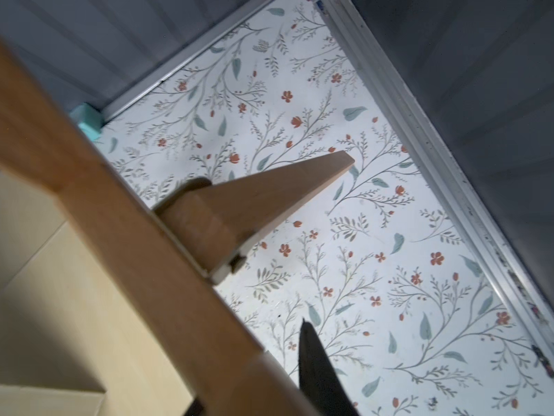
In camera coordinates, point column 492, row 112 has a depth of 0.25 metres.
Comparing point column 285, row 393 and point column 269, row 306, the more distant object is point column 269, row 306.
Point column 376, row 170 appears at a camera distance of 0.32 metres.
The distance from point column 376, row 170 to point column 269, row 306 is 0.23 metres.
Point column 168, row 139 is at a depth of 0.37 metres.
